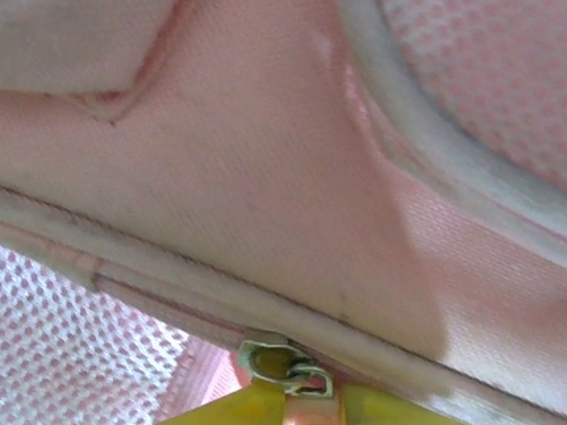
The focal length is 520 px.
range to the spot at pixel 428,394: 3in
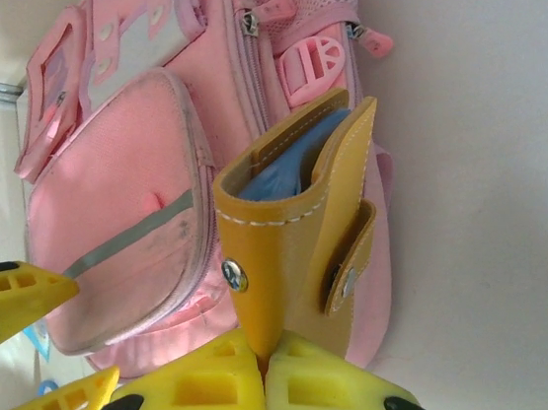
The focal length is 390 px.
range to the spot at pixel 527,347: 8in
